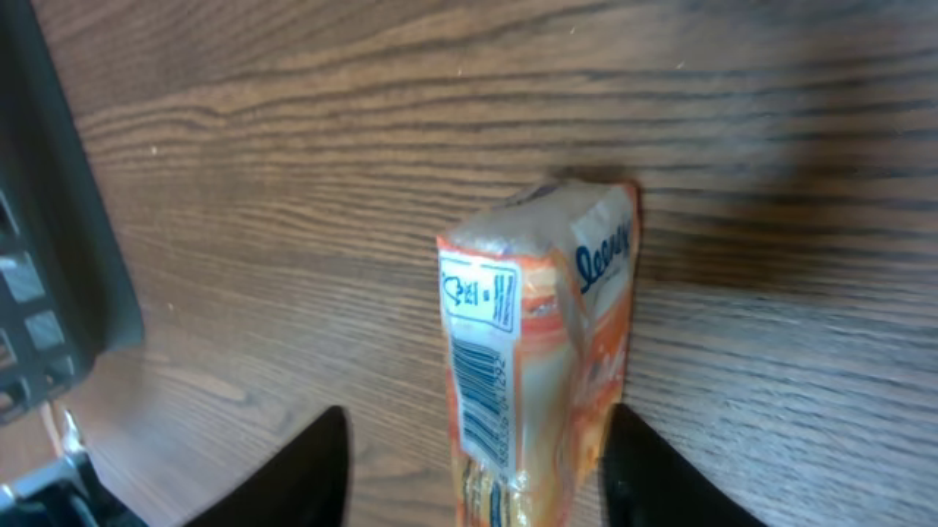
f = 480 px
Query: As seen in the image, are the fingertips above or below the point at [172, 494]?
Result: Above
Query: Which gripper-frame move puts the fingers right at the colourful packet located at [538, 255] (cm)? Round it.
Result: Right 1 cm, up 4 cm, forward 0 cm
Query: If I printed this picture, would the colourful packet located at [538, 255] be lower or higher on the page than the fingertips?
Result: Higher
